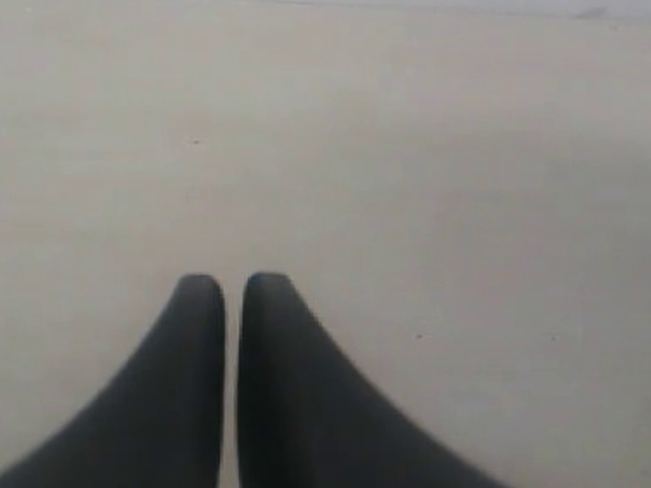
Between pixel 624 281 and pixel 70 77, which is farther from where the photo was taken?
pixel 70 77

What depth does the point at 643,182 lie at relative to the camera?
0.542 m

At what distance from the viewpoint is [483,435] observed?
0.365 metres

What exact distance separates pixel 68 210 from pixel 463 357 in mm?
211

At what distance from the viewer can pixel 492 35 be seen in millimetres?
700

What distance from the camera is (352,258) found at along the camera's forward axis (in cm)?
44.2

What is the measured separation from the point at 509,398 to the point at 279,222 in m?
0.147

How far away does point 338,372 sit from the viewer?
90 mm

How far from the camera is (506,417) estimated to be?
374 millimetres

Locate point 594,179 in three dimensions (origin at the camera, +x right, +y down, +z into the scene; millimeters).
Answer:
(162, -41, 539)

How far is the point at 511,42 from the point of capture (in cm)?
69.2

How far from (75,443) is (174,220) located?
1.240 ft

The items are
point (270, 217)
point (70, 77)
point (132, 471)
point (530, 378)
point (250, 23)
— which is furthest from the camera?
point (250, 23)

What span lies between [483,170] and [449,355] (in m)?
0.166

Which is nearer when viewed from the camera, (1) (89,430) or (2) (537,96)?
(1) (89,430)

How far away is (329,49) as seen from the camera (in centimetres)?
63.9

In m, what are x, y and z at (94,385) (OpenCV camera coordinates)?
(-0.095, 0.058, 0.351)

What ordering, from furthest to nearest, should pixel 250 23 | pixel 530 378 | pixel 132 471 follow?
1. pixel 250 23
2. pixel 530 378
3. pixel 132 471

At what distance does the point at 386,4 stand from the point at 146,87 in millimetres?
258

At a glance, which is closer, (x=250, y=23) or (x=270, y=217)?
(x=270, y=217)

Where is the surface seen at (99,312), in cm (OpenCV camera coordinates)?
(-10.2, 3.1, 38.4)

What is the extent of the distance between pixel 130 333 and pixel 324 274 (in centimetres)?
10.3

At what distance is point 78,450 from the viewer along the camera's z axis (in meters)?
0.071
